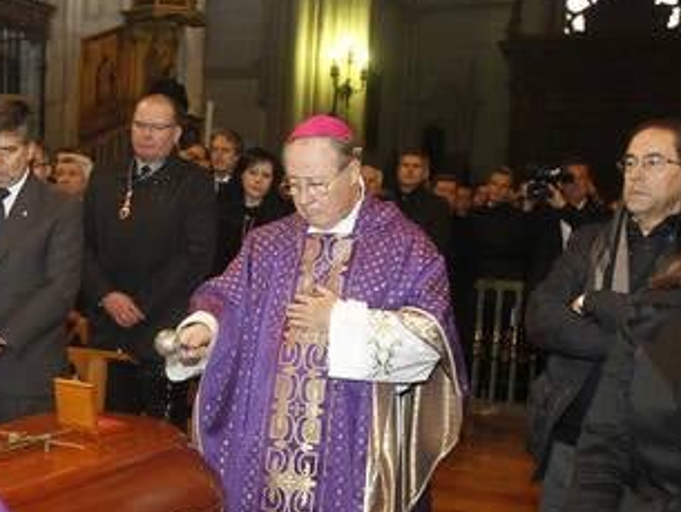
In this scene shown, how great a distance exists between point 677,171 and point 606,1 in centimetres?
1523

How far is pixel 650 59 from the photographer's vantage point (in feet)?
57.7

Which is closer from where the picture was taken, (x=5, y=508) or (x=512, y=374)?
(x=5, y=508)

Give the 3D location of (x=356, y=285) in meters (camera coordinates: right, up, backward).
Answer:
(0.04, -0.09, -3.32)

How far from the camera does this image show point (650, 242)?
3333 mm

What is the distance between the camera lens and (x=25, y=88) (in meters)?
10.6

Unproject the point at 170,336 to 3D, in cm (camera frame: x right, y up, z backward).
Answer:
(-48, -23, -318)

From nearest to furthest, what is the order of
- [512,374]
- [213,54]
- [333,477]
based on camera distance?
[333,477]
[512,374]
[213,54]

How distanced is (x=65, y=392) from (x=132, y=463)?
0.34 metres

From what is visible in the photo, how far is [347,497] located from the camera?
326cm

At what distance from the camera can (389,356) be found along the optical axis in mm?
3147

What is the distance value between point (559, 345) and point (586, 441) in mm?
1110

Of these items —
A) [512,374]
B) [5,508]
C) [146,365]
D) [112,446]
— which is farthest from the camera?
[512,374]

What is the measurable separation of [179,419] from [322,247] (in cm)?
259

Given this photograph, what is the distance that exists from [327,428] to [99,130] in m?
7.16

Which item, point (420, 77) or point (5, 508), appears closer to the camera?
point (5, 508)

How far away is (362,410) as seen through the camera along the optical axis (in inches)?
129

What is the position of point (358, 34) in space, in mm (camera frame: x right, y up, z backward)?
(190, 3015, -16124)

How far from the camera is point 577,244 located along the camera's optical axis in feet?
11.5

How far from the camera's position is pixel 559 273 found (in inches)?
137

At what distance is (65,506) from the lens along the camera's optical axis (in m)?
2.14

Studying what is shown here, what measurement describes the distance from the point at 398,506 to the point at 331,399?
366mm

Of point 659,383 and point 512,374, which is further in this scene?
point 512,374
